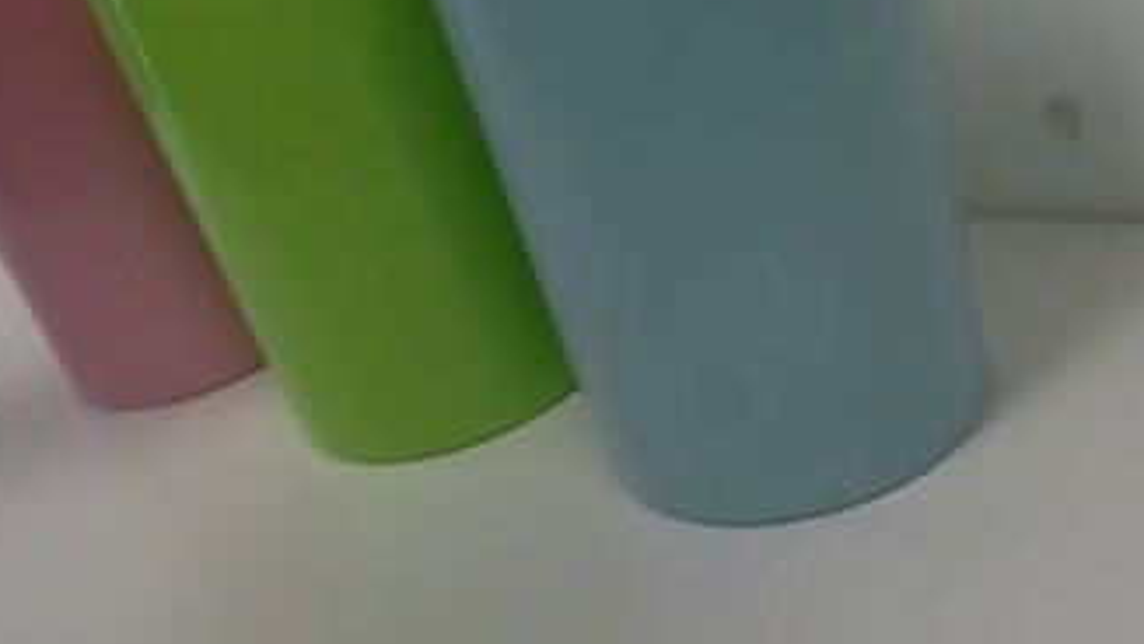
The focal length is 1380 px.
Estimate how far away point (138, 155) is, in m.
0.593
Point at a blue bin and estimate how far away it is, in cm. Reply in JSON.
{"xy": [704, 78], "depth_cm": 38.8}
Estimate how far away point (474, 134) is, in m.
0.510
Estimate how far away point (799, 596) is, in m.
0.433
